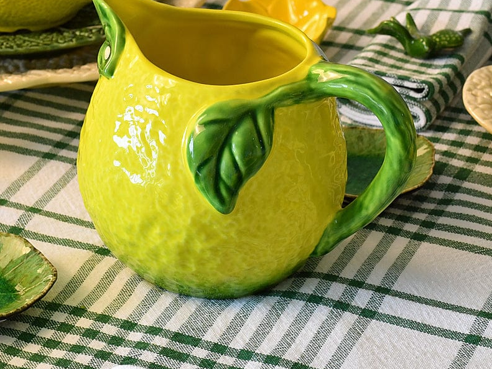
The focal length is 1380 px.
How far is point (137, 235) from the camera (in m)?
0.879
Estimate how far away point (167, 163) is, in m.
0.854
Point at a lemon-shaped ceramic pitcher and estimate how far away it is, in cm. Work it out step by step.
Pixel: (224, 146)
Endpoints: (94, 94), (383, 208)
Span in pixels = sqrt((383 - 94)^2 + (208 - 94)^2) = 311 px
Real span ≈ 19.6 cm
Depth = focal length * real span / span in pixels = 1380 * 19.6 / 311 = 87.0 cm
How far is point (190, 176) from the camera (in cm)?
84.9
